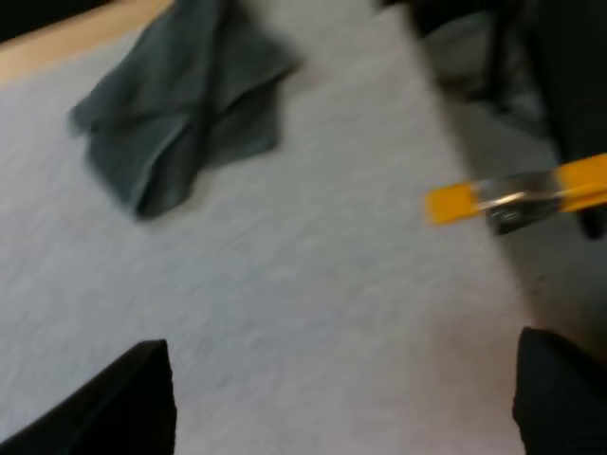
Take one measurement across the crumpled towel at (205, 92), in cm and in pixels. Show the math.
Real size ≈ 19.8 cm
Edges: (113, 193), (262, 31)
Size in the image = √((262 − 113)² + (193 − 31)²) = 220 px
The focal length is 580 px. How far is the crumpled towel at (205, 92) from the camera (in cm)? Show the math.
Distance from the camera = focal length × real size ÷ size in the image = 580 × 19.8 ÷ 220 = 52.2 cm
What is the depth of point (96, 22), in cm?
60.1
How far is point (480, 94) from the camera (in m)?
1.39
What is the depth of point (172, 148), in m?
0.49
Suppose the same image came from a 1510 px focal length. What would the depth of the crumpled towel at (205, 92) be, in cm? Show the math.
Distance from the camera = focal length × real size ÷ size in the image = 1510 × 19.8 ÷ 220 = 135.9 cm
